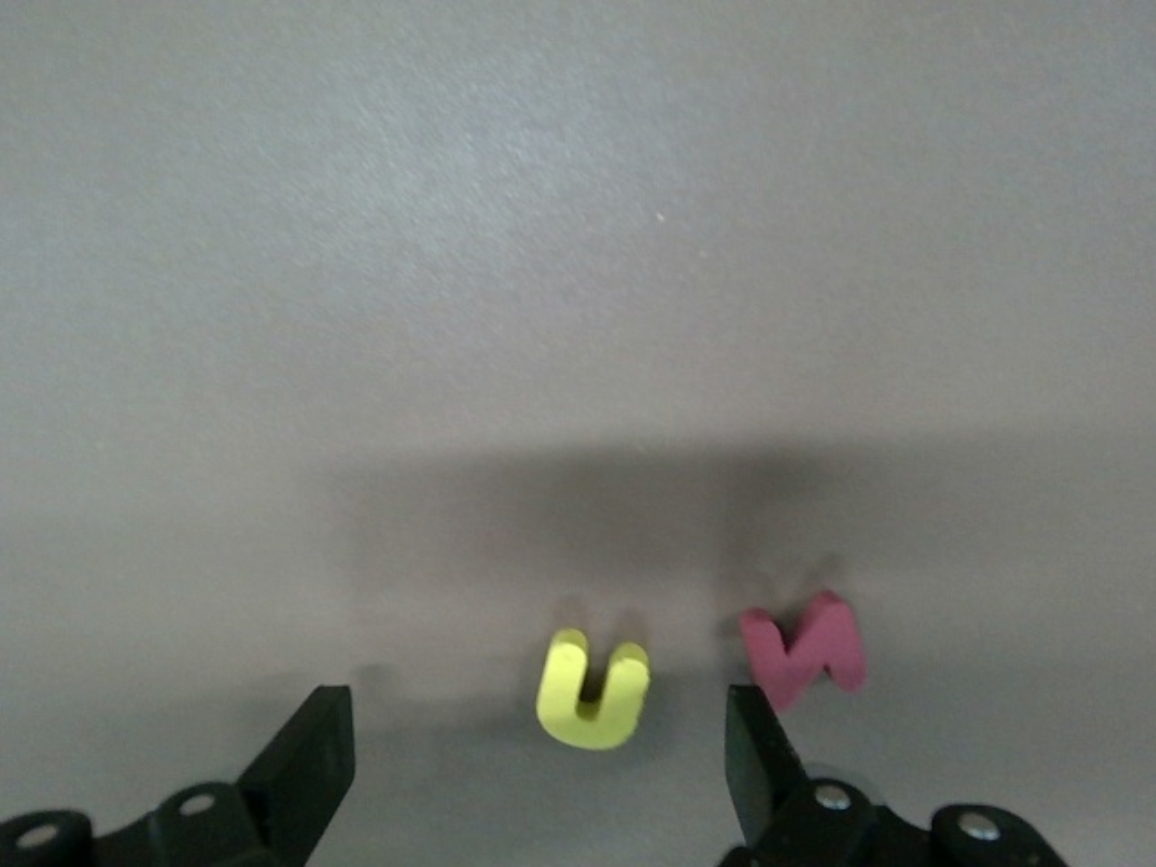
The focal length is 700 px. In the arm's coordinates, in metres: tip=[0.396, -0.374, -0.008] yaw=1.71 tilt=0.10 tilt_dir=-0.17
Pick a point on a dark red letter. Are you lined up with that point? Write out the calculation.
Dark red letter: at (806, 651)
Spot straight below the gripper: (539, 705)
Error right in the picture: about 0.061 m
Error up in the picture: about 0.015 m
Picture right, in the arm's axes = (cos(yaw), sin(yaw)) = (cos(1.71), sin(1.71)) = (-0.139, 0.990)
Picture up, in the arm's axes = (-sin(yaw), cos(yaw)) = (-0.990, -0.139)
Move = error right * picture right + error up * picture up = 0.061 * (-0.139, 0.990) + 0.015 * (-0.990, -0.139) = (-0.023, 0.058) m
New position = tip + move = (0.396, -0.374) + (-0.023, 0.058) = (0.373, -0.316) m
Distance to move = sqrt((-0.023)^2 + 0.058^2) = 0.062 m
Lined up (within 0.02 m)? 0.062 >= 0.02, so no
